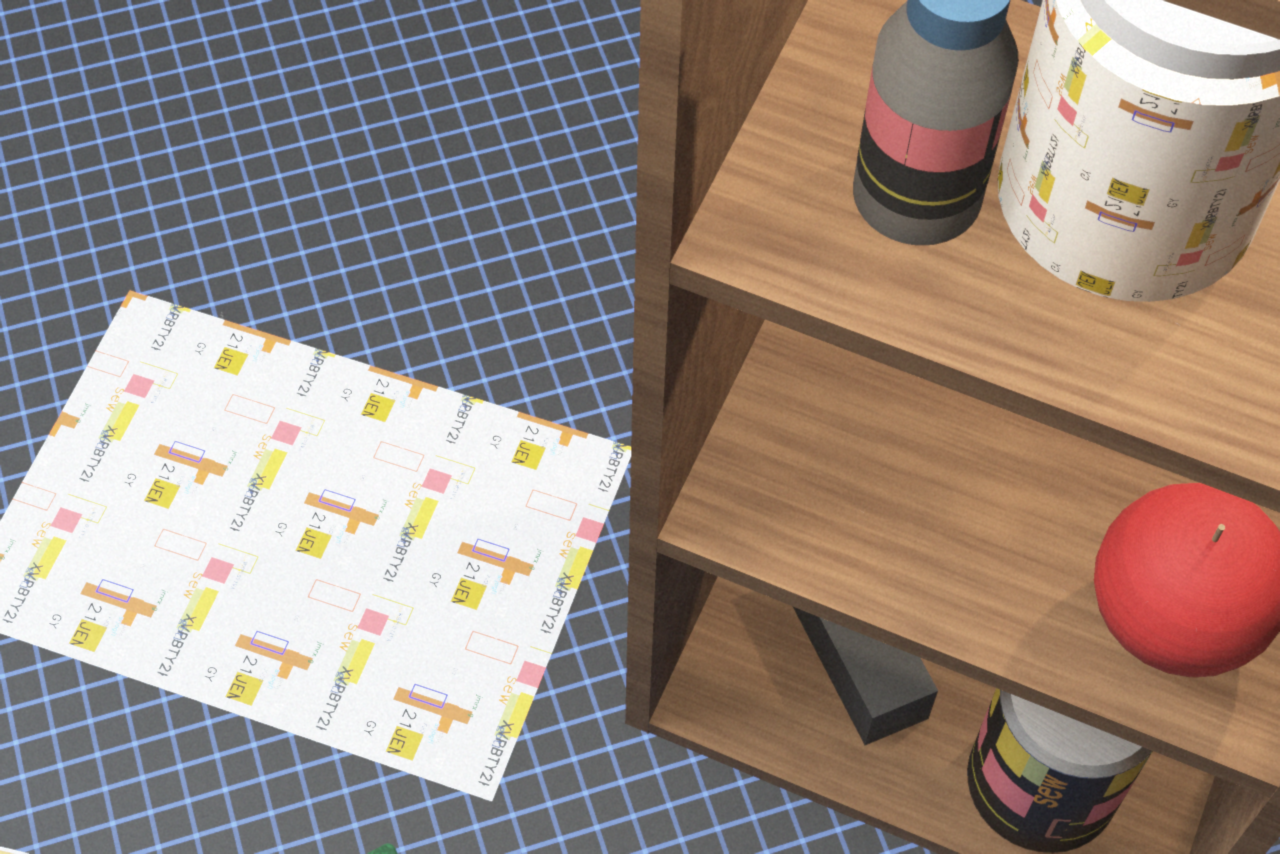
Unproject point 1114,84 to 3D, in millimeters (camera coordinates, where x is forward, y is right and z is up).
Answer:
(621, 136, 98)

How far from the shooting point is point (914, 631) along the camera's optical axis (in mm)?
871

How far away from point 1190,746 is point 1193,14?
1.143ft

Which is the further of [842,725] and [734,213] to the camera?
[842,725]

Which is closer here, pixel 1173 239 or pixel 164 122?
pixel 1173 239

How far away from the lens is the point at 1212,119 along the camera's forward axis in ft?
2.030

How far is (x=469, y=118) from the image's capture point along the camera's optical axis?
4.147 ft

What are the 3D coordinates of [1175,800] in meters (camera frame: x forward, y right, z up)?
(1.049, 0.260, -0.181)

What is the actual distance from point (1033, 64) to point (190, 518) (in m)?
0.609

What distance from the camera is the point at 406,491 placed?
44.93 inches

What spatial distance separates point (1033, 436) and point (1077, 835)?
0.701 ft

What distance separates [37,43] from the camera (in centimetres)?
128.7

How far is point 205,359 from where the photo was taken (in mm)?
1180

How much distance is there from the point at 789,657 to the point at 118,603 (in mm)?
344

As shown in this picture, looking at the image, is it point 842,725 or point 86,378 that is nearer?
point 842,725

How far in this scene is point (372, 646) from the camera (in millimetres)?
1097

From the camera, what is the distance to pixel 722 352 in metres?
0.872
